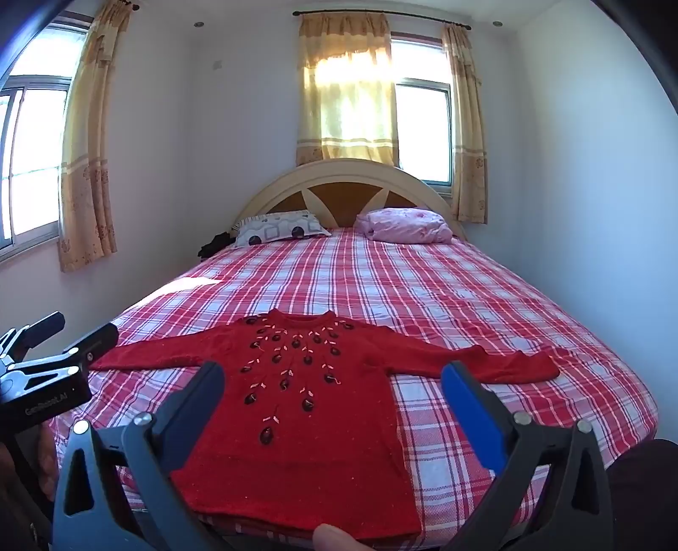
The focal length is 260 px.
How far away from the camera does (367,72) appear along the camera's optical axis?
4.892 feet

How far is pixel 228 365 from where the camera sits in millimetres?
466

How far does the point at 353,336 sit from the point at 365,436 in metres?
0.278

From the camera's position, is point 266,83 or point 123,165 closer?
point 123,165

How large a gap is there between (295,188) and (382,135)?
79.5 centimetres

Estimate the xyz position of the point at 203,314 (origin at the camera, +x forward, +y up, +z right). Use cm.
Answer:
(68.8, -7.4, -37.2)

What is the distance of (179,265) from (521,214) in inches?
120.90

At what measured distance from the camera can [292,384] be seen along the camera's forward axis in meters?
0.433

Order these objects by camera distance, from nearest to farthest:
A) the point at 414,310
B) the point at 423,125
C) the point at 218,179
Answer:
the point at 414,310
the point at 423,125
the point at 218,179

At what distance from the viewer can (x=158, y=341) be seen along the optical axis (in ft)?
1.765

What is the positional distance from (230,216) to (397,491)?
2.193 metres

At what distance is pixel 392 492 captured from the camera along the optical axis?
0.235 m

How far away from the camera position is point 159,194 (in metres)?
1.625

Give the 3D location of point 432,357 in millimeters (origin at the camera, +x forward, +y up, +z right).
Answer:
(470, -134, 199)

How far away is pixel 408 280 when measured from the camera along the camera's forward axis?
91.6 centimetres

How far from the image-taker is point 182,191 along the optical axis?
75.43 inches

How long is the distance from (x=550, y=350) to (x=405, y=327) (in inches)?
15.42

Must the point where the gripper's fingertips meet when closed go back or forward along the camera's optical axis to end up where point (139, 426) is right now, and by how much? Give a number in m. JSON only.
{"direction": "back", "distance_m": 0.071}

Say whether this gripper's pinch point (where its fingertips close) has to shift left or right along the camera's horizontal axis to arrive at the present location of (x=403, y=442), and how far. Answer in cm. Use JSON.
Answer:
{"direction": "right", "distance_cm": 9.9}

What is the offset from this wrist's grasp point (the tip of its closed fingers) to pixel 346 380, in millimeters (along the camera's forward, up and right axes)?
(311, -126, 26)

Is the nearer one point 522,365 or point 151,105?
point 522,365

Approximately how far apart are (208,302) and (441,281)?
32.19 inches

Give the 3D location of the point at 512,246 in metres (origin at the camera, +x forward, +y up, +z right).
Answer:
(1.901, 0.384, 1.633)

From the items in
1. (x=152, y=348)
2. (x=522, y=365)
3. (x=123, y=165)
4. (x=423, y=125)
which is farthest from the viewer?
(x=423, y=125)

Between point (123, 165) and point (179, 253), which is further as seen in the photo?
point (179, 253)

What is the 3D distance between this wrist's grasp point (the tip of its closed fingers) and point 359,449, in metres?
0.250

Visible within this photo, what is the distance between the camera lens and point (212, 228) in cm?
206.4
